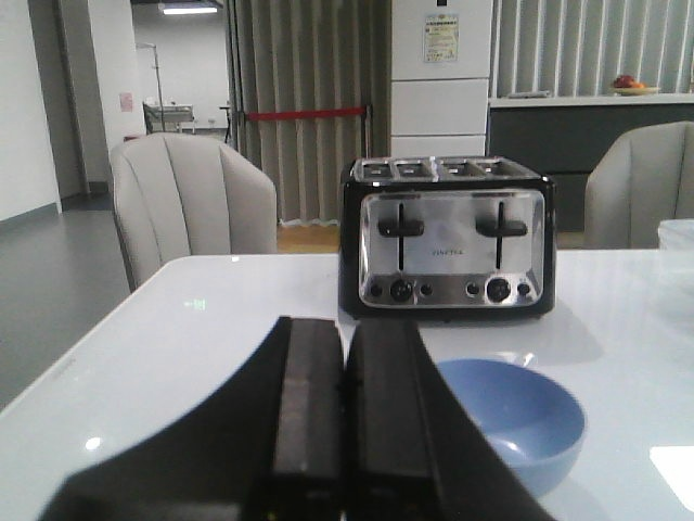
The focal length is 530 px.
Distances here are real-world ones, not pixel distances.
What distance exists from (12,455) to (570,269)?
2.459ft

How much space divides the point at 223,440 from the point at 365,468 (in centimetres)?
1.9

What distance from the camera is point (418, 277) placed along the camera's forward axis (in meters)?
0.640

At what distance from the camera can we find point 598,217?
162.4 cm

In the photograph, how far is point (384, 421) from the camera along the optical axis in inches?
3.17

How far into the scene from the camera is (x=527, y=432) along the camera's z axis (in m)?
0.424

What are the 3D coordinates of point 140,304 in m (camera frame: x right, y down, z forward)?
(-0.287, 0.094, 0.740)

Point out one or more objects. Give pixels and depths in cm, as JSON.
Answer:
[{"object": "blue bowl", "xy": [518, 418], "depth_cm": 43.4}]

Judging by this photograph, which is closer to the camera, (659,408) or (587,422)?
(587,422)

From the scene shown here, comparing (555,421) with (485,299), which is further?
(485,299)

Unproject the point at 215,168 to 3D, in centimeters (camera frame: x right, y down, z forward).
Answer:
(-41.4, -21.1, 166.0)

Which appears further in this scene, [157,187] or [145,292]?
[157,187]

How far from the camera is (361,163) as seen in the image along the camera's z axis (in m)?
0.753

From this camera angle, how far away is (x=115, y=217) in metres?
1.406

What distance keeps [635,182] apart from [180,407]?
158.4 cm

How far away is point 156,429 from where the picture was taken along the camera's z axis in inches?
17.87

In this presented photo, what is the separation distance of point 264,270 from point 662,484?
61.5 cm

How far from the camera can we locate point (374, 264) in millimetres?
638
